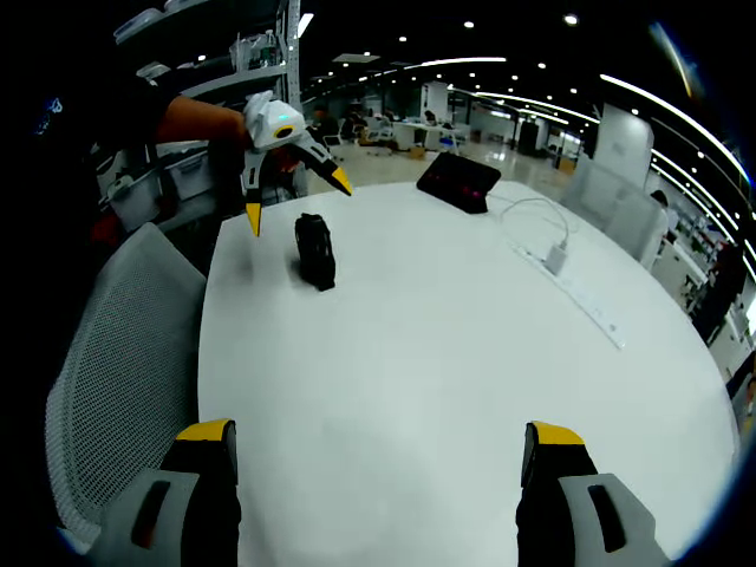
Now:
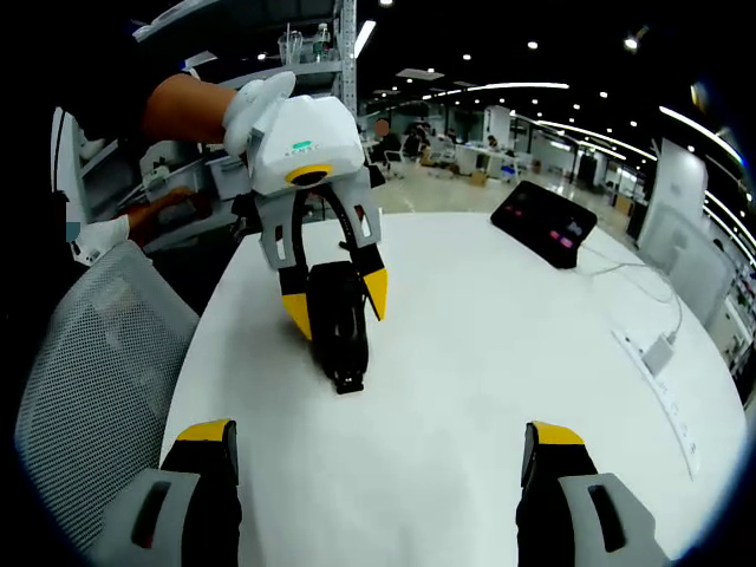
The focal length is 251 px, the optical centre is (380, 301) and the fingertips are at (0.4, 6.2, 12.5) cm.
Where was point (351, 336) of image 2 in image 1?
[324, 252]
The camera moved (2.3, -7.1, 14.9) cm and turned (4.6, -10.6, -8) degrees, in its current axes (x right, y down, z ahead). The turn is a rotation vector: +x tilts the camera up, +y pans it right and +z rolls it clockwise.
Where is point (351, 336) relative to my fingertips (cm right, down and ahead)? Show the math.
In image 1: (324, 252)
Lens distortion: small
With the camera's turn undone = (324, 252) rotated by (-4.6, 10.6, 8) degrees = (377, 270)
Parallax in y = 270 - 336 = -66 px
Pixels from centre = 270 - 301 = -31 px
Depth = (focal length * move down - pixels from centre * move ahead) / parallax = (251 * (-7.1) - (-31) * 14.9) / (-66) = (-1782.1 - (-461.9)) / (-66) = -1320.2 / (-66) = 20.0 cm
Right of the camera = (x - centre x) * depth / focal length = (351 - 380) * 20.0 / 251 = -2.3 cm
Down from the camera = (y - centre y) * depth / focal length = (336 - 301) * 20.0 / 251 = 2.8 cm
From the fingertips = (right, down, depth) - fingertips = (-2.3, 2.8, 20.0) - (0.4, 6.2, 12.5) = (-2.7, -3.4, 7.5) cm
Between the fingers? no
